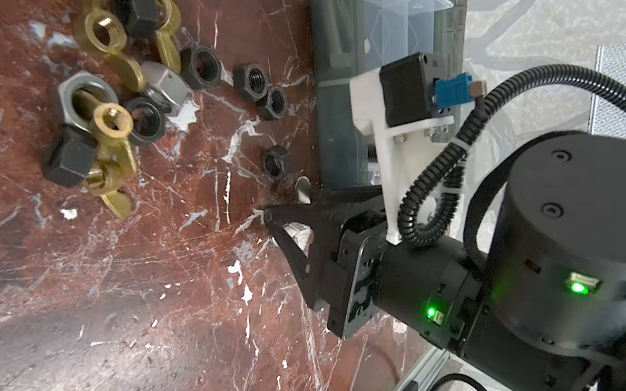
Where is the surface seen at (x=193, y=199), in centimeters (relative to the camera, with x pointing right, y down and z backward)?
(-7.3, 0.3, -21.9)

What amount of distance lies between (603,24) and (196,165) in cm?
67.9

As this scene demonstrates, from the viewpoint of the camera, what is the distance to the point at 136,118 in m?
0.183

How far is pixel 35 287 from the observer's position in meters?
0.156

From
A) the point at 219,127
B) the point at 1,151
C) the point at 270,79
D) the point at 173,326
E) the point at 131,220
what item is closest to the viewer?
the point at 1,151

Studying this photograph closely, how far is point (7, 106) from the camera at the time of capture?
5.86 inches

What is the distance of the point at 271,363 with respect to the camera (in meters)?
0.283

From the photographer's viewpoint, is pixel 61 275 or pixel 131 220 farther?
pixel 131 220

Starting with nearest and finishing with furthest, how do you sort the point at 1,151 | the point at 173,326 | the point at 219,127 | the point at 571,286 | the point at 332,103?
1. the point at 571,286
2. the point at 1,151
3. the point at 173,326
4. the point at 219,127
5. the point at 332,103

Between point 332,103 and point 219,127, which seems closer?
point 219,127

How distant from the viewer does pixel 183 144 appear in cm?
21.2

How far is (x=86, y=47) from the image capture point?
0.168m

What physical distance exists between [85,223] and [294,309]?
179mm

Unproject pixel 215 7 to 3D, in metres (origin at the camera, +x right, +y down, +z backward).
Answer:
(-0.059, -0.105, -0.227)

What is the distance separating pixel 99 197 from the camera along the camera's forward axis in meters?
0.177

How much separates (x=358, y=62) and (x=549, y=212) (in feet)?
0.630

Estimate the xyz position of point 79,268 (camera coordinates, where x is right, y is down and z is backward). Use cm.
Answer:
(-11.2, 3.3, -17.0)

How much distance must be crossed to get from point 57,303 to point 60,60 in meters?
0.102

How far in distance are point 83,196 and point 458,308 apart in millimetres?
191

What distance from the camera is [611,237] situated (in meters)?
0.106

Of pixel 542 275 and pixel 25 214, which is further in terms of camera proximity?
pixel 25 214

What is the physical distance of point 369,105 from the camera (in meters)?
0.196

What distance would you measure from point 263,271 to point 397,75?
16.3cm
